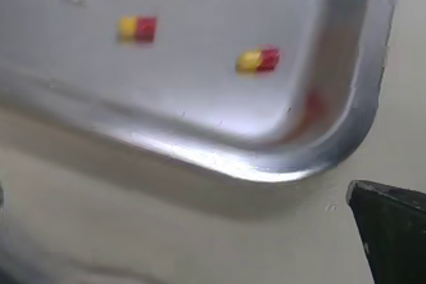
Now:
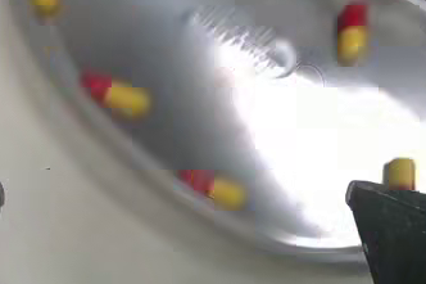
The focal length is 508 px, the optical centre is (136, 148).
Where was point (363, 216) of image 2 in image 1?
on the gripper
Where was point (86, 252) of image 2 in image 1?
out of view
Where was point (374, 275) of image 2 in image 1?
on the gripper
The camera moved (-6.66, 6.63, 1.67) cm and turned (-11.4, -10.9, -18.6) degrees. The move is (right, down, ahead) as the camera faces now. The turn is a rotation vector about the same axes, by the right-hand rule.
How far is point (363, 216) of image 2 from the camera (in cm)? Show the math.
In image 1: it moves with the camera, so can't triangulate
Estimated depth ≈ 9.8 cm
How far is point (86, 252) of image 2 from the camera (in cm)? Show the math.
In image 1: out of view, so can't triangulate
Estimated depth ≈ 15.2 cm
